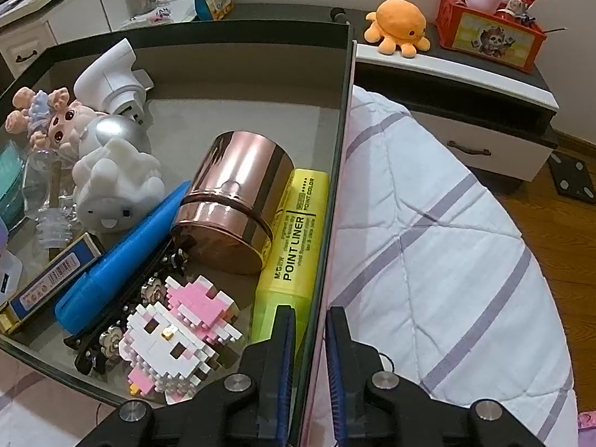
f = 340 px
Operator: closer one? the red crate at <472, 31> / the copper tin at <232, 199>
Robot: Of the copper tin at <232, 199> and the red crate at <472, 31>, the one nearer the lens is the copper tin.
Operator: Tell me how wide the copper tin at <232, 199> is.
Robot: The copper tin at <232, 199> is approximately 0.039 m in width.
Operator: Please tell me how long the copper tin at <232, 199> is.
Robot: Tip to tip, the copper tin at <232, 199> measures about 0.065 m.
